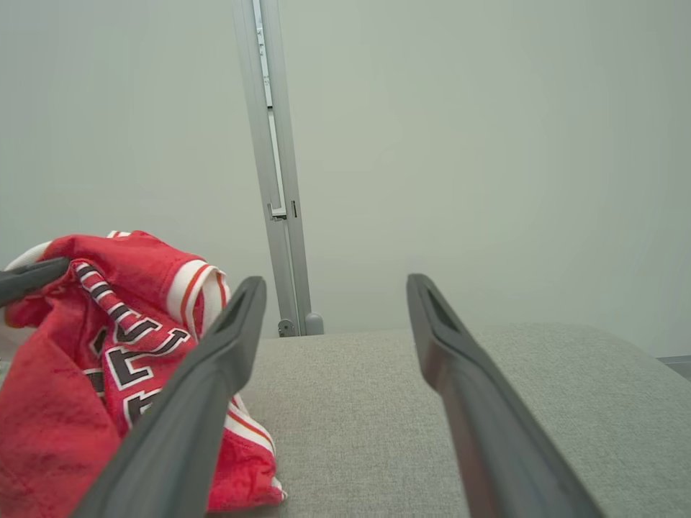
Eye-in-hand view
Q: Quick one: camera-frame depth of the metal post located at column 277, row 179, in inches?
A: 24.3 in.
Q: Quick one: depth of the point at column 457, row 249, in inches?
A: 26.1 in.
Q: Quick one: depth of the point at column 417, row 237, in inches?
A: 25.7 in.
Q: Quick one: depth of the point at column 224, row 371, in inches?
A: 3.1 in.
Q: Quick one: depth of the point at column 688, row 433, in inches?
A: 12.0 in.
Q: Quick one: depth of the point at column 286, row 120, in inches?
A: 23.1 in.
